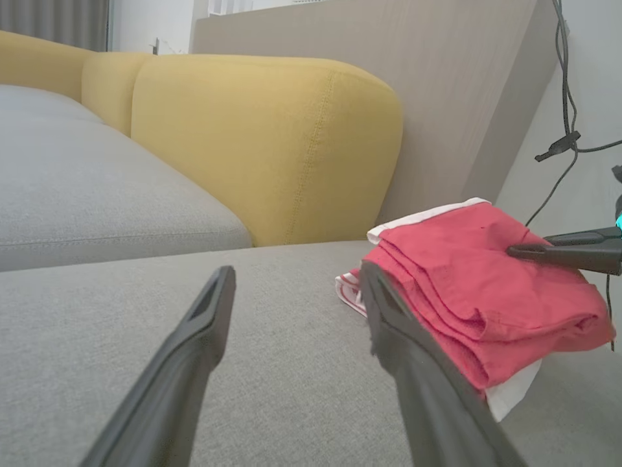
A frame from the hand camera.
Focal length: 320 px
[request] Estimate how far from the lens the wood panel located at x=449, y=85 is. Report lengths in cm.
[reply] About 70.2 centimetres
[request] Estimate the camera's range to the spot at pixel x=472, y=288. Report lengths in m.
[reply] About 0.270 metres
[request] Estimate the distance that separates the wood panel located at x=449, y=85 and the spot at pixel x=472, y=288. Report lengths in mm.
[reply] About 588 millimetres
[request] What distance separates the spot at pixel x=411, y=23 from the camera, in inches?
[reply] About 29.9 inches
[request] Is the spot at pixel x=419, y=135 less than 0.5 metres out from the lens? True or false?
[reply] False
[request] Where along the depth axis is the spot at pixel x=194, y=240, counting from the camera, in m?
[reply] About 0.533 metres
